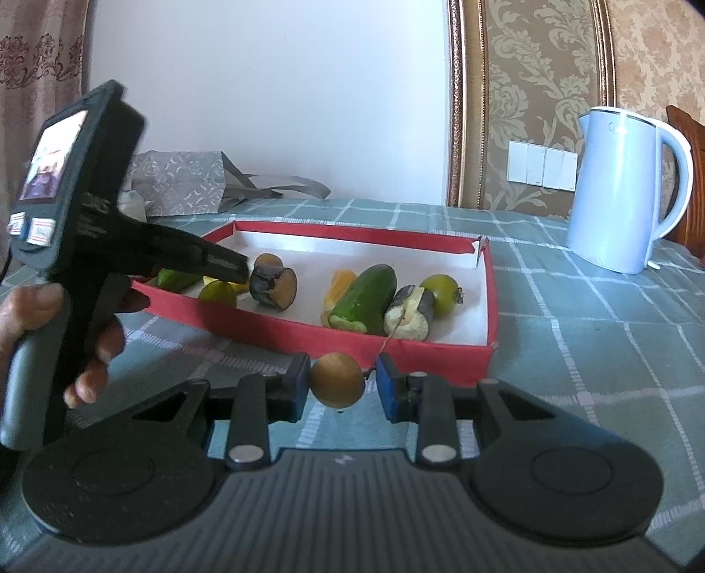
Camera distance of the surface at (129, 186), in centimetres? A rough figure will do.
54

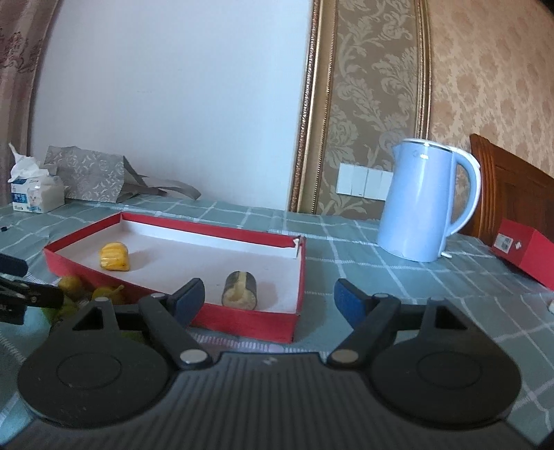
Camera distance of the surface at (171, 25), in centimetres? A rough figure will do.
69

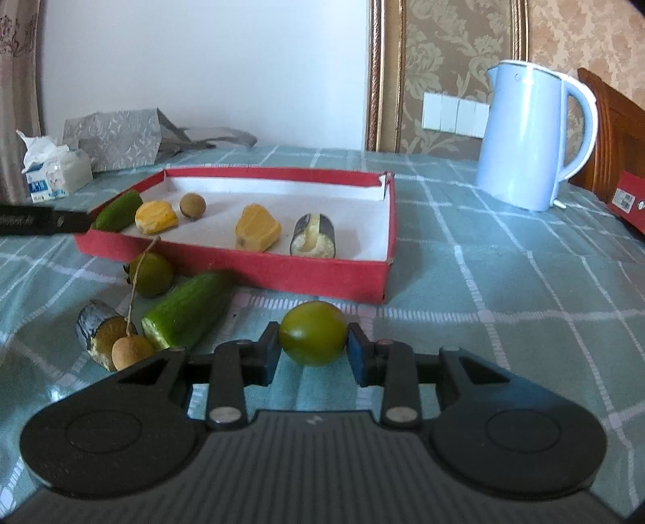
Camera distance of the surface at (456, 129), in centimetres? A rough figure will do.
62

